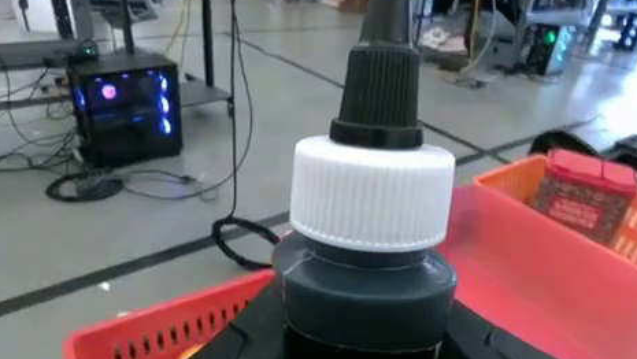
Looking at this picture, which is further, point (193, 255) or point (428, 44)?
point (428, 44)

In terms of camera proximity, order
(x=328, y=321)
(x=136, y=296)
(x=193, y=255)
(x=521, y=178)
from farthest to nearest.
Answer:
(x=193, y=255) → (x=136, y=296) → (x=521, y=178) → (x=328, y=321)

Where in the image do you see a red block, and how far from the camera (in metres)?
(576, 182), 0.340 metres

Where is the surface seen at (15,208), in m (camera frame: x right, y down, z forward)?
(-1.221, 0.119, 1.737)

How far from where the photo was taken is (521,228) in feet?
1.05

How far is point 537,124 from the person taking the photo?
3216 millimetres

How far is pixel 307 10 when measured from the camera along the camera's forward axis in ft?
19.00

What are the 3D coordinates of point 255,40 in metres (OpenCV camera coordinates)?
(-0.637, -1.390, 4.536)

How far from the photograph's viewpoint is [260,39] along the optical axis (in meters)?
4.60

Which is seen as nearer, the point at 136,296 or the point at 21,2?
the point at 136,296

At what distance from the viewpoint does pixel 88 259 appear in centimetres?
151.2

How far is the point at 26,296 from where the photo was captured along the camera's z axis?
1.34 metres

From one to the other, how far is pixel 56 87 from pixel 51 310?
4.095 ft

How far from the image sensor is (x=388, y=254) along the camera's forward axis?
7.3cm

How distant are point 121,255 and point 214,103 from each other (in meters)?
1.63

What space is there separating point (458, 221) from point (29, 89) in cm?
236.5

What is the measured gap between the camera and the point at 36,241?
5.150ft

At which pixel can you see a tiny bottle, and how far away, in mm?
(367, 218), 70 mm

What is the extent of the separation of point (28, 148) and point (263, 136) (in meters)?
1.21
